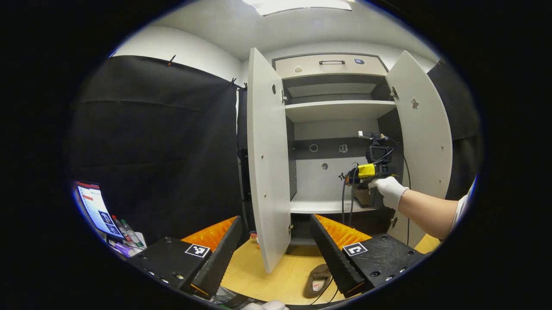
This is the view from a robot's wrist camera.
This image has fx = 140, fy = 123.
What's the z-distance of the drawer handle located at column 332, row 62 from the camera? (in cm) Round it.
Around 45 centimetres.
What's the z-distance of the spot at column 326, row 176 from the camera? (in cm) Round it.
Around 73 centimetres.
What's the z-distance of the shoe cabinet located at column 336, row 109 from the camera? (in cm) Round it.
Around 52 centimetres.
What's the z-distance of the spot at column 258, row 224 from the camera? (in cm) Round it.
Around 28 centimetres.
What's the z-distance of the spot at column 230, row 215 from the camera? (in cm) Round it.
Around 111 centimetres.
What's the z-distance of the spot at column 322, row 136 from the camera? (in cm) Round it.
Around 73 centimetres.
